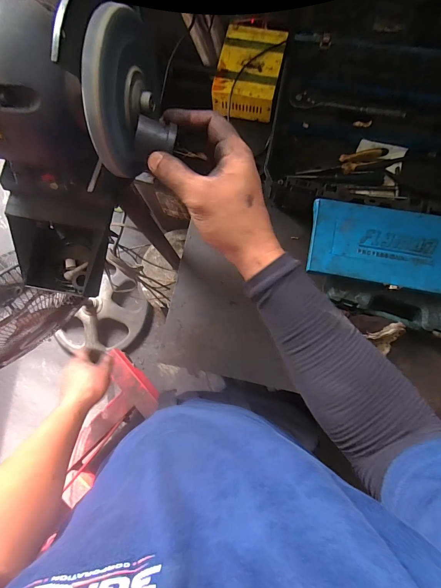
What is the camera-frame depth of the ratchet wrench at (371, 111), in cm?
65.9
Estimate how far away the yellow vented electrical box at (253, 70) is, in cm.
70.0
